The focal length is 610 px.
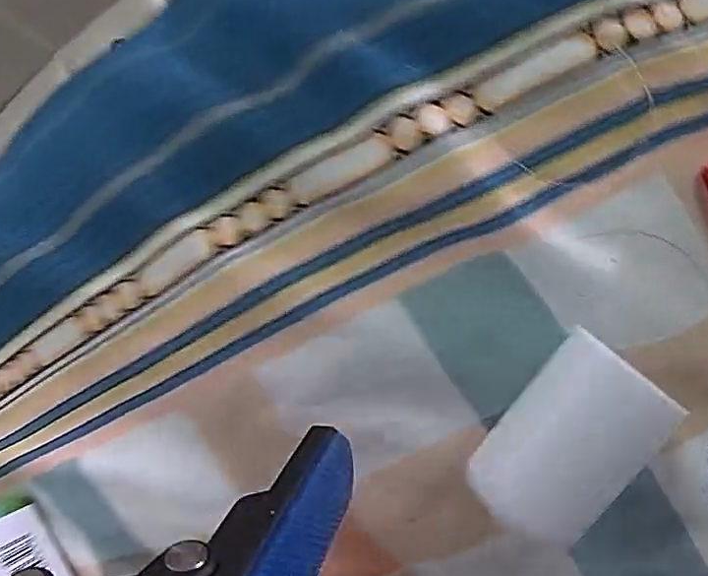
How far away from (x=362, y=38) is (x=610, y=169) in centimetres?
6.5

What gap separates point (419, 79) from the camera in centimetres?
13.1

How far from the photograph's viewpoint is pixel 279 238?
148mm

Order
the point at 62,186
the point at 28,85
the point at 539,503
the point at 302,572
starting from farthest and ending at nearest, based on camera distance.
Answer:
the point at 28,85, the point at 62,186, the point at 539,503, the point at 302,572

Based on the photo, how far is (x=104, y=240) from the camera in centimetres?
16.3

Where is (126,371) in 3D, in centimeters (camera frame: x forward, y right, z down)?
(16.7, -6.8, 2.4)

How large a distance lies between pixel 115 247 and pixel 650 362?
14.4cm

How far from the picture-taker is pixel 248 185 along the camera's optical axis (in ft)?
0.48

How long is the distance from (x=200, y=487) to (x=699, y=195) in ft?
0.51

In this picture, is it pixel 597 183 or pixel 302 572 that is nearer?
pixel 302 572

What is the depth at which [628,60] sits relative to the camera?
117 millimetres

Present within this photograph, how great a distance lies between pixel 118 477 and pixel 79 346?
0.04 m

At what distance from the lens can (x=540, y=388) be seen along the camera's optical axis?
0.12 m

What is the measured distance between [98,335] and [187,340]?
0.03 metres

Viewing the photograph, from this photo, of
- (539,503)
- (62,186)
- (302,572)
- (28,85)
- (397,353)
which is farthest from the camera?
(28,85)

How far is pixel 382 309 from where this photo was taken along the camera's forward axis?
0.474 feet

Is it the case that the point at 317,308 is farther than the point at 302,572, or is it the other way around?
the point at 317,308

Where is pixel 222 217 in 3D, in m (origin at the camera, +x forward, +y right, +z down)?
(0.151, -0.034, -0.017)

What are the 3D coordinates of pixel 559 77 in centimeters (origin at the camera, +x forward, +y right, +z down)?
(12.3, 4.4, -4.7)

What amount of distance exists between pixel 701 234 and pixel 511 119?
0.170 ft

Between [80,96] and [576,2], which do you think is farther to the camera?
[80,96]

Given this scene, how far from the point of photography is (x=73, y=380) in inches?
6.81

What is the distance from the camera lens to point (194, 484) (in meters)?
0.17
